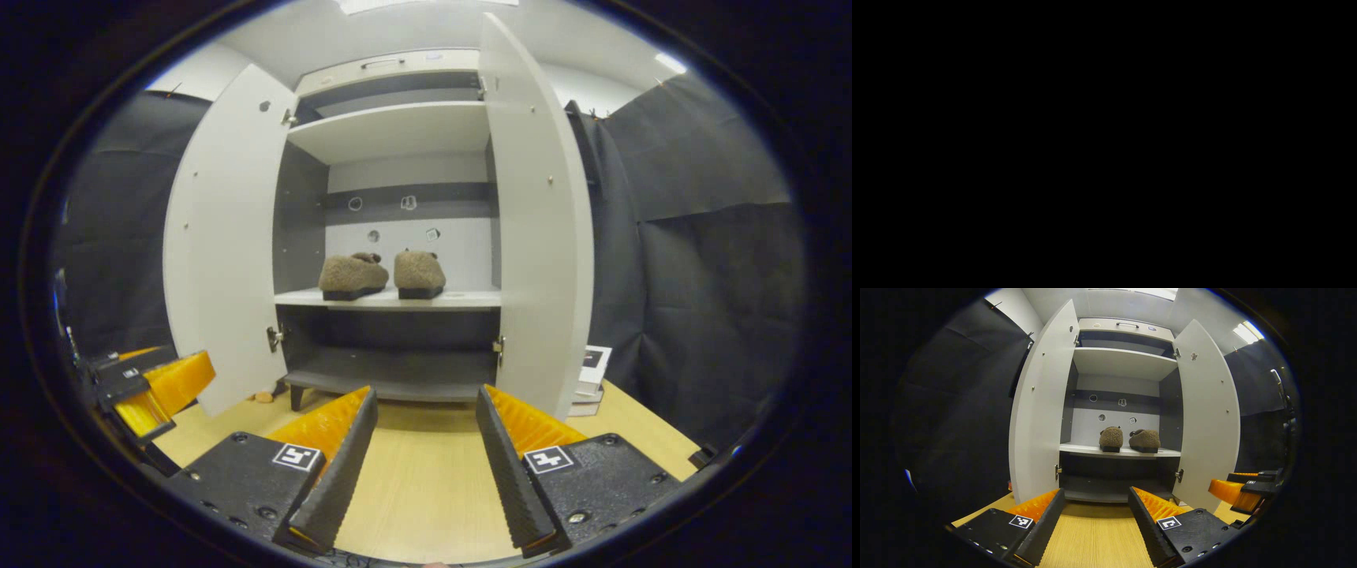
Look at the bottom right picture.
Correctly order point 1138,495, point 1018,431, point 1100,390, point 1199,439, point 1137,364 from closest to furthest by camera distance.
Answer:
point 1138,495 → point 1018,431 → point 1199,439 → point 1137,364 → point 1100,390

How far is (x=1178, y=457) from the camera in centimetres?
48.8

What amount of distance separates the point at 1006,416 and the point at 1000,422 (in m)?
0.083

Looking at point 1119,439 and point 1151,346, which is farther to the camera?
point 1151,346

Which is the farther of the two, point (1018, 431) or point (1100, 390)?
point (1100, 390)

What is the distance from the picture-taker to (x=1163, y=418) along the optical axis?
0.702 meters

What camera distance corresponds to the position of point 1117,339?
21.94 inches

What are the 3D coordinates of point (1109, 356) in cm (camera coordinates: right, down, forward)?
(0.7, -35.3, 51.2)

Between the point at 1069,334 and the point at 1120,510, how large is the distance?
875mm

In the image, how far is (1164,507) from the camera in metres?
0.093

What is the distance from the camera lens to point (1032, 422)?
0.788 ft

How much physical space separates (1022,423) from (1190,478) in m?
0.496

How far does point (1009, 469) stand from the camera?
29.97 inches

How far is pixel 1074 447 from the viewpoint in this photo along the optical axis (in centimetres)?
47.9

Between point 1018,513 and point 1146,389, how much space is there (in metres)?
0.814

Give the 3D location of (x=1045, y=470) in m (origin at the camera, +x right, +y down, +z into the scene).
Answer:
(-0.173, 0.134, 0.321)

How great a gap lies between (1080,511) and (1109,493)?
178 mm

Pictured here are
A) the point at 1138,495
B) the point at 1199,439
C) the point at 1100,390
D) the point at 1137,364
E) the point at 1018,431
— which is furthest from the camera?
the point at 1100,390

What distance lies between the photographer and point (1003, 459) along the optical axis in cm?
71.0

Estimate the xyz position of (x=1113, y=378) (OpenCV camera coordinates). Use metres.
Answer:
(0.031, -0.327, 0.737)

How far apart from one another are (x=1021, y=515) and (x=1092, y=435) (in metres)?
0.685

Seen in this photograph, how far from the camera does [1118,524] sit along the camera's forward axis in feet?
1.394

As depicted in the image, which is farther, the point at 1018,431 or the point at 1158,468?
the point at 1158,468
